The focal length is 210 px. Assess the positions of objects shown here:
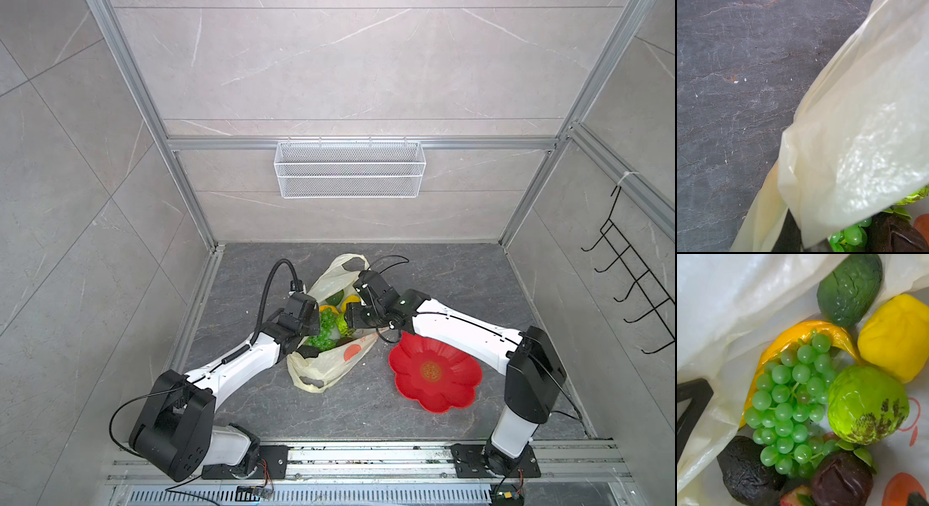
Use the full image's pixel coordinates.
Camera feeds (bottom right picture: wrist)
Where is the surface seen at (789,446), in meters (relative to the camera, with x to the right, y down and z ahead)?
(-0.011, 0.066, 0.228)

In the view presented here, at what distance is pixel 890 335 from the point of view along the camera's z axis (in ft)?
0.54

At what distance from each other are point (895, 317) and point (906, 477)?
132 millimetres

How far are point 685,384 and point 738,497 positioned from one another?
0.420 ft

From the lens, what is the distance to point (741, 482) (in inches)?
8.97

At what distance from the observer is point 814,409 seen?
0.749 feet

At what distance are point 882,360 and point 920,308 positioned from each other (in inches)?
2.08

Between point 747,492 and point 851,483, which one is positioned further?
point 747,492

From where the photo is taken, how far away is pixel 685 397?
0.17m

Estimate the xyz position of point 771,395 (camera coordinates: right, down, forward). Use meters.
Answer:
(-0.030, 0.016, 0.227)

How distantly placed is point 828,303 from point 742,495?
0.654 feet

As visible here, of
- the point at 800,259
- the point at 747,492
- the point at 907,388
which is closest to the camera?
the point at 800,259

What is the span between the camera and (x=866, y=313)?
203 millimetres

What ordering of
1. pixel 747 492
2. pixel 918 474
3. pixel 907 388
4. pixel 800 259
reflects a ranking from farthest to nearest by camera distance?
pixel 747 492 → pixel 907 388 → pixel 918 474 → pixel 800 259

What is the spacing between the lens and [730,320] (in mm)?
105

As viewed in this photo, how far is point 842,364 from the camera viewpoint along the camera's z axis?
0.753 feet

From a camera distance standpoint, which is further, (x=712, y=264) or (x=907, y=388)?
(x=907, y=388)

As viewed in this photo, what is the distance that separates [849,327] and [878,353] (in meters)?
0.06

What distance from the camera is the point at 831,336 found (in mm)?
215

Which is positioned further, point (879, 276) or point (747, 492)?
point (747, 492)

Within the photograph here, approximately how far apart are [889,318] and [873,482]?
143 millimetres

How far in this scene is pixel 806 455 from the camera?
0.22 m

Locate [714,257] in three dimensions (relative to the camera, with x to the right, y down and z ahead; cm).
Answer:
(-3.2, -4.3, 8.7)
